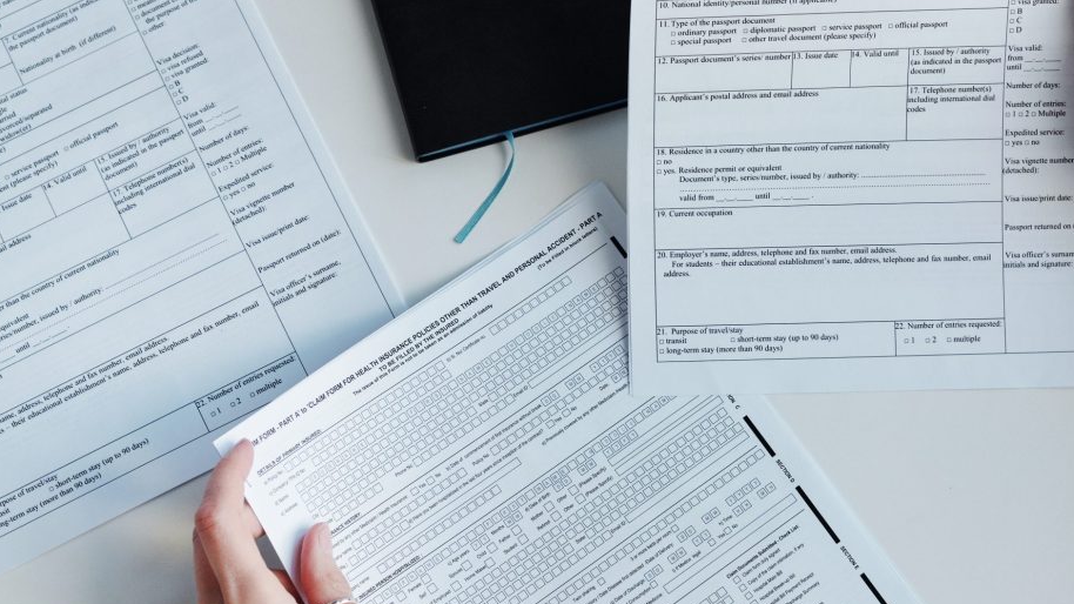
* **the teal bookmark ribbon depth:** 65.8 cm
